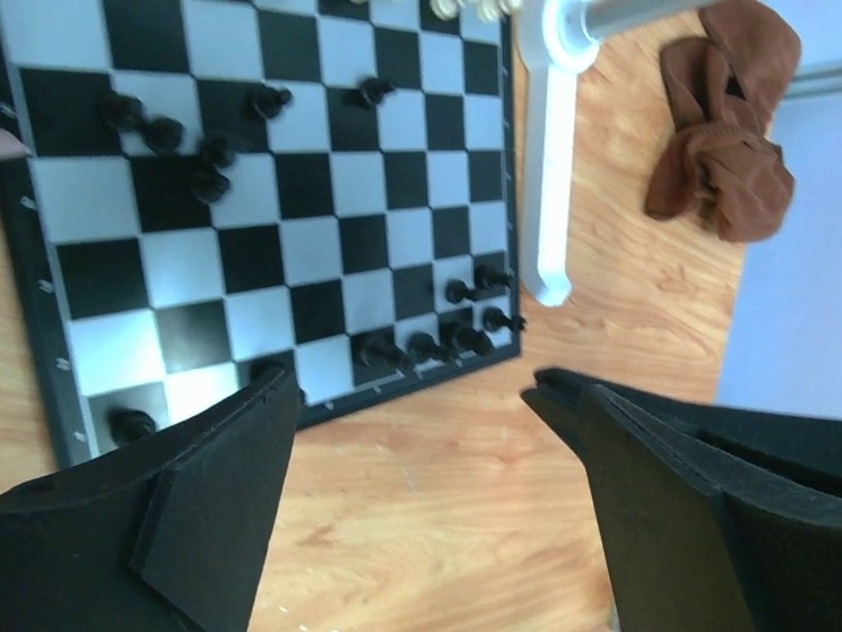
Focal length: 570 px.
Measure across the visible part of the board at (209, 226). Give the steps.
Real size ≈ 27.3 cm
Edge pixels: (7, 233), (515, 217)
Size in the image = √((515 - 7)² + (233 - 217)²) = 508 px
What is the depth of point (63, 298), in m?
0.224
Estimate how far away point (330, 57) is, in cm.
28.1
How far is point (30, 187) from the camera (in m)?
0.212
